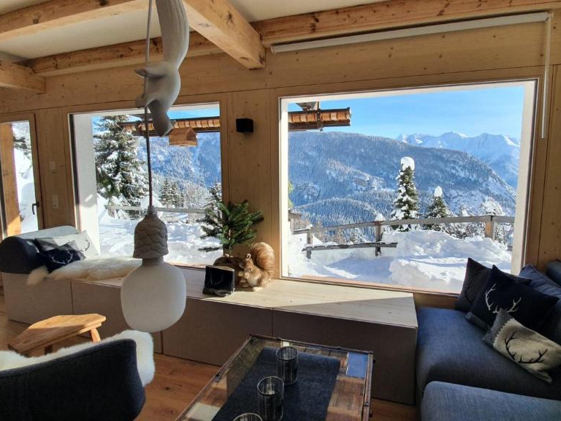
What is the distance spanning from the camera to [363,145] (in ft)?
16.3

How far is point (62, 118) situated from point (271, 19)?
9.41 feet

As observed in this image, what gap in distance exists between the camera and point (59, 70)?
146 inches

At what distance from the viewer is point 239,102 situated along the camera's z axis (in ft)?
9.99

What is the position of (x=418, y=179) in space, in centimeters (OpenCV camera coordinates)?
(226, -50, 491)

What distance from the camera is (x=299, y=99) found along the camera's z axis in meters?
2.87

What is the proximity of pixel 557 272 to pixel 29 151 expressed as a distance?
5.88 metres

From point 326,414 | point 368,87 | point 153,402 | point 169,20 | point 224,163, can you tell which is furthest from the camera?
point 224,163

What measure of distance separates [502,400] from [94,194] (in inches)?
182

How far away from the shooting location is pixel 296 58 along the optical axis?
278 centimetres

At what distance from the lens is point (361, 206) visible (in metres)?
5.06

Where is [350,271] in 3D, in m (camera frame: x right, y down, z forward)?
(1.11, 0.95, 4.80)

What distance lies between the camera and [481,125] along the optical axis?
4.14 metres

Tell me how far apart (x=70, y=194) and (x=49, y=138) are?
0.73 m

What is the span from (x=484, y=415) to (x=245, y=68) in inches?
119

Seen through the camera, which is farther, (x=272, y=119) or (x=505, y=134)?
(x=505, y=134)

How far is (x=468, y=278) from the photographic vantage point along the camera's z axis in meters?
2.21

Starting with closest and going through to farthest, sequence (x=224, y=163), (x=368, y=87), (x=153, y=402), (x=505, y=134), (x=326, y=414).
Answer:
(x=326, y=414) < (x=153, y=402) < (x=368, y=87) < (x=224, y=163) < (x=505, y=134)

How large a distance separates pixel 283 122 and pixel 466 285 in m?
2.07

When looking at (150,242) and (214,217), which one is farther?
(214,217)

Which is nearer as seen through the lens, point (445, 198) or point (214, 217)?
point (214, 217)

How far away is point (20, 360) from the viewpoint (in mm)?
1539

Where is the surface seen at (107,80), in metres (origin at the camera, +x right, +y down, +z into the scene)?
(-1.86, -1.41, 3.63)
